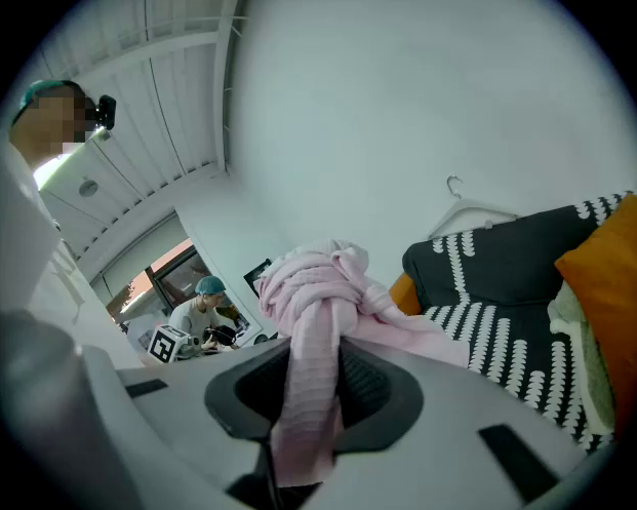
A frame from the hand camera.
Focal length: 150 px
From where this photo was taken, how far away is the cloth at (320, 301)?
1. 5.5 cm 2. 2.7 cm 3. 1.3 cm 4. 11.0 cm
4

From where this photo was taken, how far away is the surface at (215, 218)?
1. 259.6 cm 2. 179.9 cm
2

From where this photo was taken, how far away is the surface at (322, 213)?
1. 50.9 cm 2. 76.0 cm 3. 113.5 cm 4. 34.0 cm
3

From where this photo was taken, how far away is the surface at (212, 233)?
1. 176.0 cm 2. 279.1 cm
1

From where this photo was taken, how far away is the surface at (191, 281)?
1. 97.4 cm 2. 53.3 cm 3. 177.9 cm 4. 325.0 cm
3

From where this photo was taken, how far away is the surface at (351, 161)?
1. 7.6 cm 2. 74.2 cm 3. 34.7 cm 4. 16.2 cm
2

